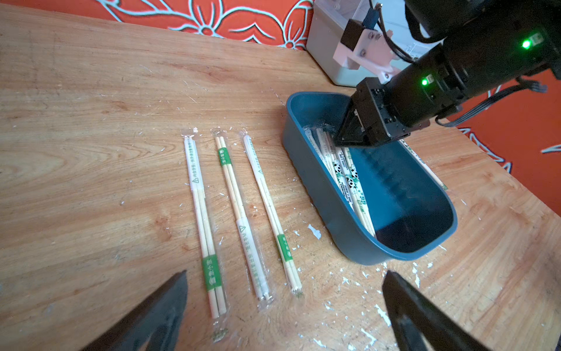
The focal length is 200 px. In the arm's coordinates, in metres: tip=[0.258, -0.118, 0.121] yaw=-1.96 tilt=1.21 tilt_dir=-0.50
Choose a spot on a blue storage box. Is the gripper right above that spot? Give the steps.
Blue storage box: pixel (413, 217)
Spot straight below the gripper: (247, 315)
Offset right in the picture ~ 0.226 m
Offset up in the picture ~ 0.115 m
Picture right, in the arm's axes = (cos(yaw), sin(yaw)) = (cos(-1.96), sin(-1.96)) = (-0.379, -0.925)
Picture up, in the arm's axes = (-sin(yaw), cos(yaw)) = (0.925, -0.379)
Move = offset right * picture right + offset up * picture up = 0.226 * (-0.379, -0.925) + 0.115 * (0.925, -0.379) = (0.021, -0.253) m
Target = tip + move = (0.258, -0.118) + (0.021, -0.253) = (0.279, -0.371) m
Length of the move = sqrt(0.021**2 + (-0.253)**2) = 0.254 m
Lined up (within 0.02 m)? 0.254 >= 0.02, so no
